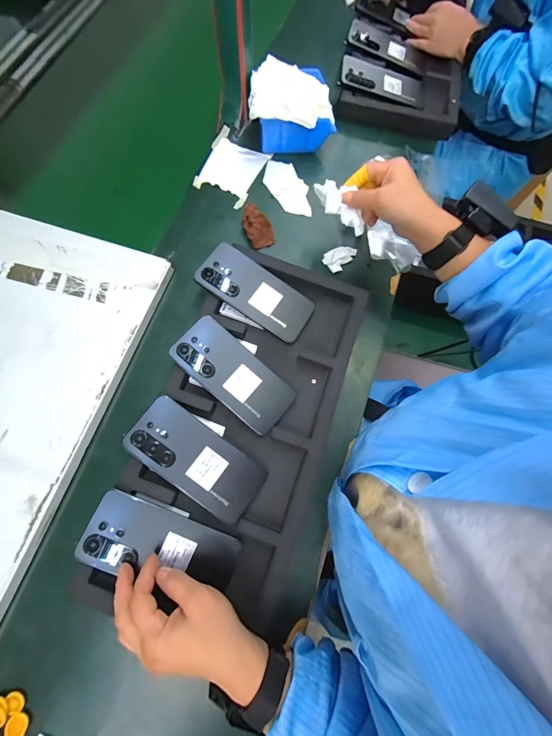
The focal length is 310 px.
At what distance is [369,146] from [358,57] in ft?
0.587

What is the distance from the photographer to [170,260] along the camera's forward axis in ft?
1.639

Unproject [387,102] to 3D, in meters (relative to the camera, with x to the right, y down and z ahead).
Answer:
(0.209, -0.498, 0.591)

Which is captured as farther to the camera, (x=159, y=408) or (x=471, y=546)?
(x=159, y=408)

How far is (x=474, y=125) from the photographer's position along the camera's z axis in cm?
75.2

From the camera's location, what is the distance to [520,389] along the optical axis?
22.6 cm

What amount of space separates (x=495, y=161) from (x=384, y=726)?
1043mm

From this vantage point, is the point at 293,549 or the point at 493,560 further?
the point at 293,549

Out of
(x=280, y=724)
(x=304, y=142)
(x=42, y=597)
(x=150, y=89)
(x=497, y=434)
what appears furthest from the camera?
(x=150, y=89)

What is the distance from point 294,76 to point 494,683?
75.6cm

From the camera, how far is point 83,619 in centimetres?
37.4

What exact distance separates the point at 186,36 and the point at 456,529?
157.3 centimetres

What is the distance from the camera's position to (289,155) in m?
0.571

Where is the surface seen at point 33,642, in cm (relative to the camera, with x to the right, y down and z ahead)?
(-27.1, 30.6, 35.0)

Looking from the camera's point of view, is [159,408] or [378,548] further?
[159,408]

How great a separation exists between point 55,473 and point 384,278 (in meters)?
0.555

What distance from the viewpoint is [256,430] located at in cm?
40.8

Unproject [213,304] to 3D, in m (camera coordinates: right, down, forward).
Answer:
(-0.090, -0.091, 0.450)

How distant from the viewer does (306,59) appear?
0.735 m

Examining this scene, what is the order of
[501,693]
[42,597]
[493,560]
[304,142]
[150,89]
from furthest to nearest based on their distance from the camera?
[150,89] → [304,142] → [42,597] → [493,560] → [501,693]

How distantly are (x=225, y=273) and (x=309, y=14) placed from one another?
72.5 cm

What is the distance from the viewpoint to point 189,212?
536 millimetres

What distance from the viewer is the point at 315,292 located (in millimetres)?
469
